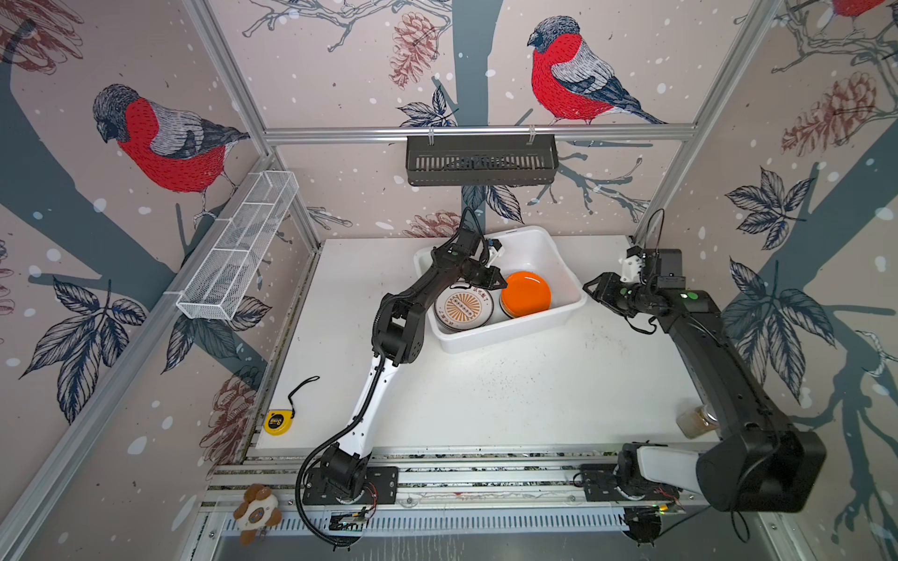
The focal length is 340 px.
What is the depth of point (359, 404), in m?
0.675
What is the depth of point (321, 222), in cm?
121.6
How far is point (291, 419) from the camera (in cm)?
83.6
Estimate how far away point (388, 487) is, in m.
0.740
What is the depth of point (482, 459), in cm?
80.6
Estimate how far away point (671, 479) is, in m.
0.559
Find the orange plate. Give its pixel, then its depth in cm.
(525, 292), 102.6 cm
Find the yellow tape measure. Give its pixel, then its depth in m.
(276, 422), 0.821 m
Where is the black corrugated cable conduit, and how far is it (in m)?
(341, 434), 0.660 m
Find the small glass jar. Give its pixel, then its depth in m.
(700, 420), 0.758 m
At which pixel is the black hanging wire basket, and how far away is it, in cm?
(440, 162), 95.5 cm
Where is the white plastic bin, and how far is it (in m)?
(535, 248), 1.119 m
